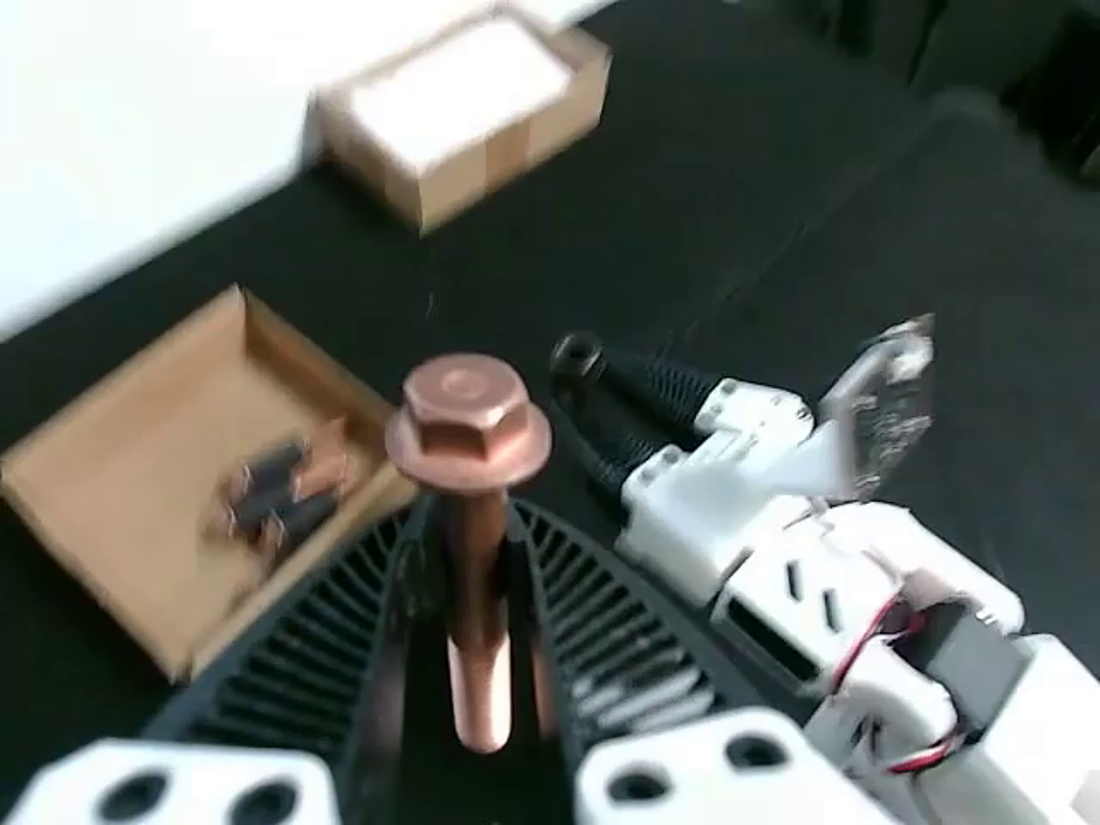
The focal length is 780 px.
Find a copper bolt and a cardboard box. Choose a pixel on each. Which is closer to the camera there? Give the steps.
Copper bolt: at (468, 437), depth: about 10.4 cm
Cardboard box: at (112, 482), depth: about 46.6 cm
Compare the depths: 10.4 < 46.6
Closer: copper bolt
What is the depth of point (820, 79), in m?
0.795
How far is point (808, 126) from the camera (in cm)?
74.4
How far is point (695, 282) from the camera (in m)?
0.594
